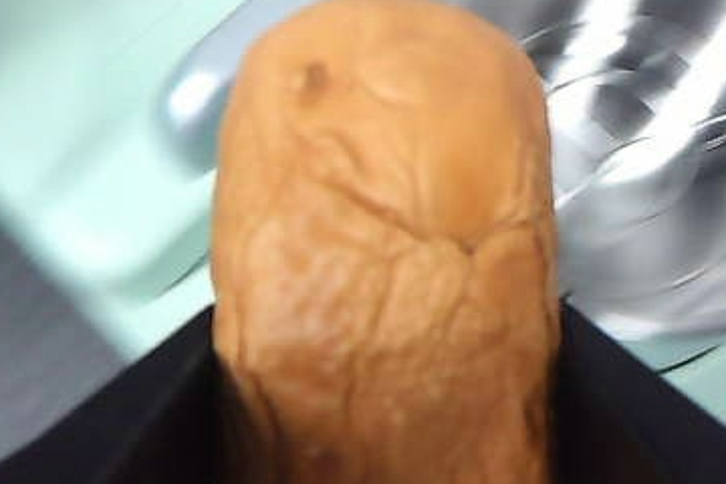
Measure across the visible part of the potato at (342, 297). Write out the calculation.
Physical size ≈ 4.2 cm
Edge pixels: (216, 299), (557, 296)
Size in the image = sqrt((557 - 216)^2 + (299 - 296)^2) = 341 px
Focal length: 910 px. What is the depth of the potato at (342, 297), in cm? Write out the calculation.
Distance from the camera = focal length * physical size / size in the image = 910 * 4.2 / 341 = 11.2 cm
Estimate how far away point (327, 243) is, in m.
0.11
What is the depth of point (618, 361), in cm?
10.1
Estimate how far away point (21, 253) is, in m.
0.41
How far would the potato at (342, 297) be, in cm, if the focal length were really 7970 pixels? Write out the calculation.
Distance from the camera = focal length * physical size / size in the image = 7970 * 4.2 / 341 = 98.2 cm
